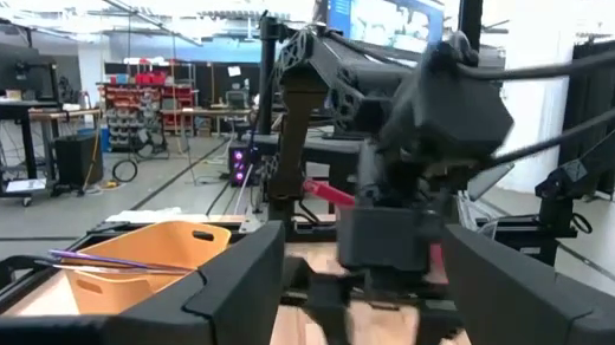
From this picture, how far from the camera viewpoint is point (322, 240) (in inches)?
30.11

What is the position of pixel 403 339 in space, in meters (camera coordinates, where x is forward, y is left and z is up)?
(0.456, -0.117, -0.203)

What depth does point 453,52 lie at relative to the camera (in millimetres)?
234

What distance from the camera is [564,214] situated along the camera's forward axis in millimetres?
722

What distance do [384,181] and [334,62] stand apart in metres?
0.168

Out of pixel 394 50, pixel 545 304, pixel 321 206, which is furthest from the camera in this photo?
pixel 394 50

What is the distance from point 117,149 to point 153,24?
1.595 meters

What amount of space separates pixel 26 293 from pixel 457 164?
629 mm

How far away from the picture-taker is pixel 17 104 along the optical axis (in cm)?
338.1

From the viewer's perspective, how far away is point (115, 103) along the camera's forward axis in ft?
15.399

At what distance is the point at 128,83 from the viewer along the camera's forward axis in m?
4.740

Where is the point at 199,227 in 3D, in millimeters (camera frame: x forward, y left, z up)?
(659, 182, -93)

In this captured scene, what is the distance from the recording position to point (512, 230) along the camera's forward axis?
744mm

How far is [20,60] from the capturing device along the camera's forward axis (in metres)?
3.561

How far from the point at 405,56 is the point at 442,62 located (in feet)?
3.515

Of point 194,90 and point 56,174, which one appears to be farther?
point 194,90

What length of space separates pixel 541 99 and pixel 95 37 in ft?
16.712

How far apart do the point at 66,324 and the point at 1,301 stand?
2.144 ft

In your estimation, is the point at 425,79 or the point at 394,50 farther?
the point at 394,50

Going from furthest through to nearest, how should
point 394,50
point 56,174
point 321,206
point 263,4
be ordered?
point 263,4, point 56,174, point 394,50, point 321,206

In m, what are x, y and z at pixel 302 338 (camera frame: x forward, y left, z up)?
(0.464, 0.006, -0.201)

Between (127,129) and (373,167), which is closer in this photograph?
(373,167)

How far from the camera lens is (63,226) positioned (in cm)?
288.1
